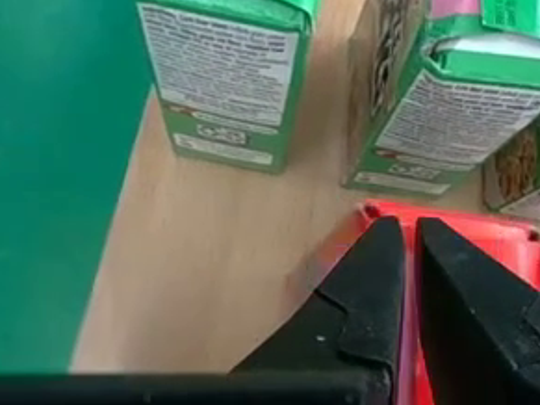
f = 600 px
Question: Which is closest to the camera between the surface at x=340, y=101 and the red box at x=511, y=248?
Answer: The red box at x=511, y=248 sits closer.

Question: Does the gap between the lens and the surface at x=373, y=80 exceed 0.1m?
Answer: Yes.

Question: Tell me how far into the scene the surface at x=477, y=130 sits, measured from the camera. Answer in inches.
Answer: 6in from the camera.

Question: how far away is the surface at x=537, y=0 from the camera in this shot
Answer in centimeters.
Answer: Close to 13cm.

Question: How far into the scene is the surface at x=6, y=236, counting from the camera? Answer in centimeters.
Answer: It's 38cm away.

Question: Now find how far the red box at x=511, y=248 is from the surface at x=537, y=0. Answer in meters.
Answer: Approximately 0.06m.

